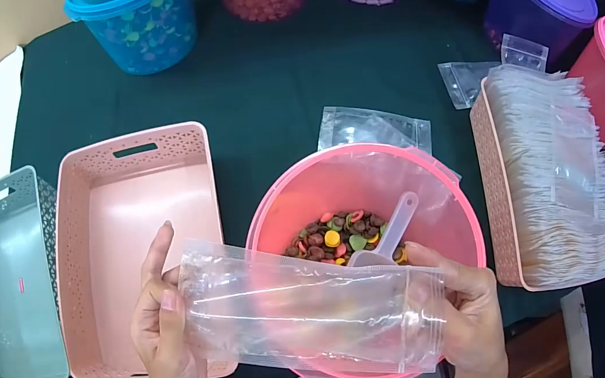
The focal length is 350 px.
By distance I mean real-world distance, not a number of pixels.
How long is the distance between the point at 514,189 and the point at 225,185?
399mm

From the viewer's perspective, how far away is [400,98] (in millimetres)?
542

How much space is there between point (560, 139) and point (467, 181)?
0.164 metres

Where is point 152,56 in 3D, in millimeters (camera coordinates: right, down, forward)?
(-245, -222, 518)

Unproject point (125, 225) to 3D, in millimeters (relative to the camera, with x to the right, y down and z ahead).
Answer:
(-252, 51, 457)

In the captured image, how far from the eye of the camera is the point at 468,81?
54.7 cm

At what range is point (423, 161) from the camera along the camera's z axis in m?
0.314

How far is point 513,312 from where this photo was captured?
1.509 feet

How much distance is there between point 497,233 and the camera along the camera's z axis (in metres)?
0.453

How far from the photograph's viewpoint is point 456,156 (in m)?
0.509

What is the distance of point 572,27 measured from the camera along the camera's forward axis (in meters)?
0.449

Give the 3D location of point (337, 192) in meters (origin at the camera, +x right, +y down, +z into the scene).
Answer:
(0.047, 0.005, 0.477)

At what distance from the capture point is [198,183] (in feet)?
1.617

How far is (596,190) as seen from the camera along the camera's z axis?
380 mm

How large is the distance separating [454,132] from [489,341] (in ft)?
1.305
